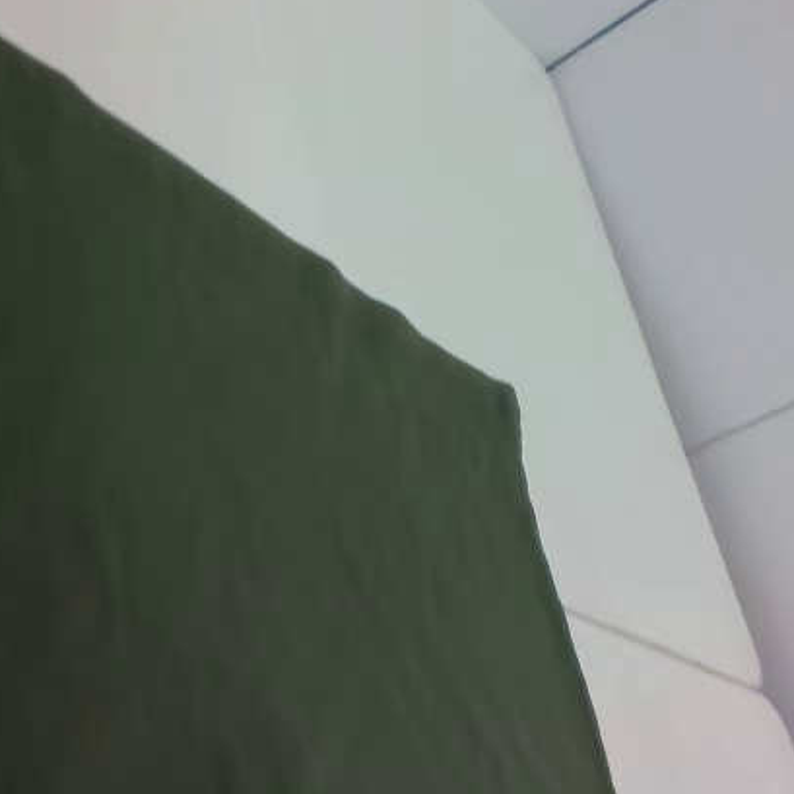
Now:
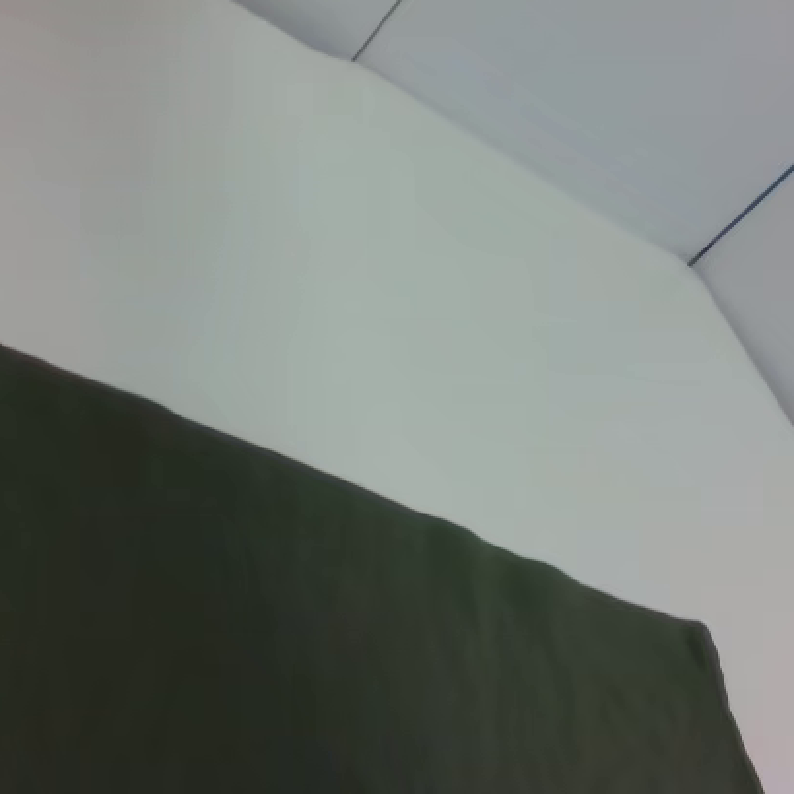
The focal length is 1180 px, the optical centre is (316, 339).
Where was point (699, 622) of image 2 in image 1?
[509, 384]
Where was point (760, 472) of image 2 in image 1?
[574, 273]
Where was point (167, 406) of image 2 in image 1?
[77, 86]
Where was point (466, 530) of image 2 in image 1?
[332, 266]
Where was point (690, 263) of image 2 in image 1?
[547, 69]
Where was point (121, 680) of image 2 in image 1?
[25, 327]
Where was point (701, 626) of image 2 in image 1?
[510, 387]
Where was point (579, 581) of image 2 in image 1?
[419, 331]
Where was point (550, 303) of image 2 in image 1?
[425, 78]
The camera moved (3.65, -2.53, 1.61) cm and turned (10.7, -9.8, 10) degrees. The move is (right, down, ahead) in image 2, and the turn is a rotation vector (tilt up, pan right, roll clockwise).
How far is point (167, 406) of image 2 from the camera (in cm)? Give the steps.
Same point in image 1: (77, 86)
Lens distortion: small
Corrected for the turn = (77, 86) rotated by (-10.7, 9.8, -10) degrees = (265, 338)
Disparity in x = 265 − 167 = 98 px
Pixels from centre = 265 − 316 = -51 px
Depth = (focal length × move right − pixels from centre × move ahead) ÷ disparity = (1180 × 3.65 − (-51) × 1.61) ÷ 98 = (4307 − (-82.11)) ÷ 98 = 4389.11 ÷ 98 = 44.8 cm
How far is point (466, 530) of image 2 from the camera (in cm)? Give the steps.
Same point in image 1: (332, 266)
Lens distortion: small
Corrected for the turn = (332, 266) rotated by (-10.7, 9.8, -10) degrees = (543, 468)
Disparity in x = 543 − 466 = 77 px
Pixels from centre = 543 − 316 = 227 px
Depth = (focal length × move right − pixels from centre × move ahead) ÷ disparity = (1180 × 3.65 − 227 × 1.61) ÷ 77 = (4307 − 365.47) ÷ 77 = 3941.53 ÷ 77 = 51.2 cm
